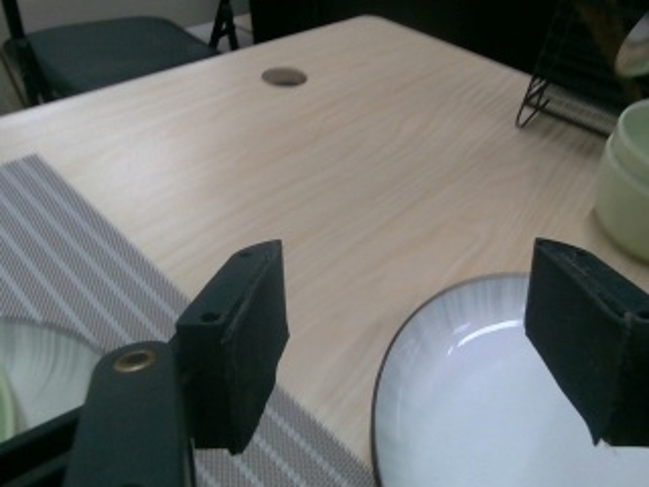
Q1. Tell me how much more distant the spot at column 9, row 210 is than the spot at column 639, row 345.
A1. Something like 10 inches.

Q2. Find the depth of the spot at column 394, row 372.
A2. Its depth is about 8 inches.

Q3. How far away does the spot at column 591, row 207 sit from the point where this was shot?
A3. Estimated at 14 inches.

